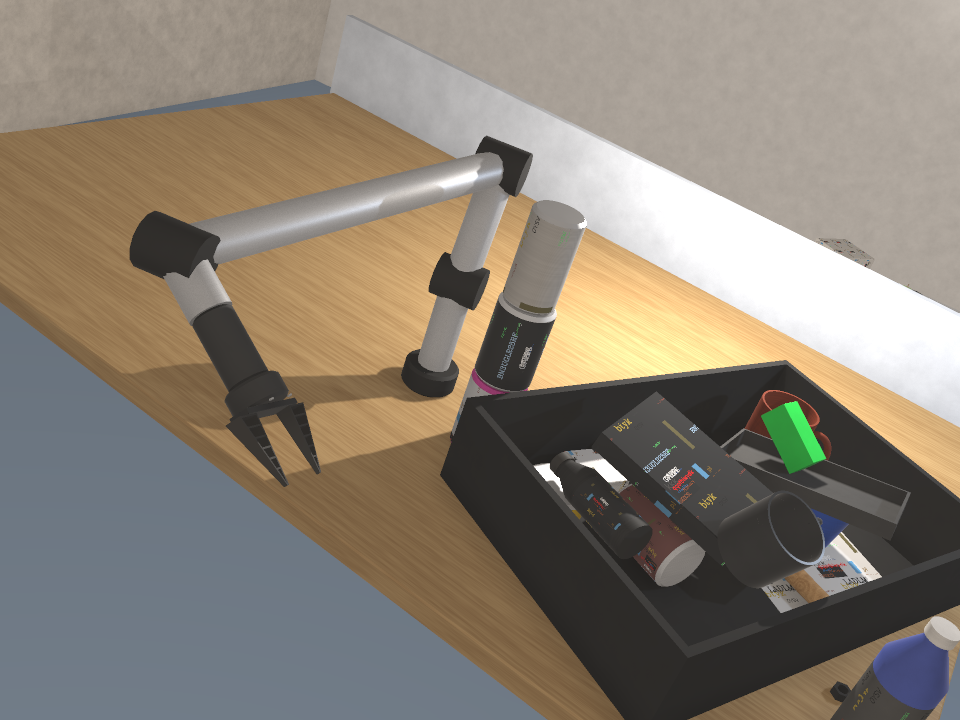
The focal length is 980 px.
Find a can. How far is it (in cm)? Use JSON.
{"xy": [512, 347], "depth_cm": 116.7}
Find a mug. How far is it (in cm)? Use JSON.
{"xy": [761, 545], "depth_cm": 103.3}
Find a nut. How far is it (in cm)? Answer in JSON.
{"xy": [840, 691], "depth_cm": 109.1}
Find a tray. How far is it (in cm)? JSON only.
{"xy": [823, 482], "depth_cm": 128.2}
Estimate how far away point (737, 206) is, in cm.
187.3
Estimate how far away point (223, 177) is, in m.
1.74
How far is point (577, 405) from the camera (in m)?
1.26
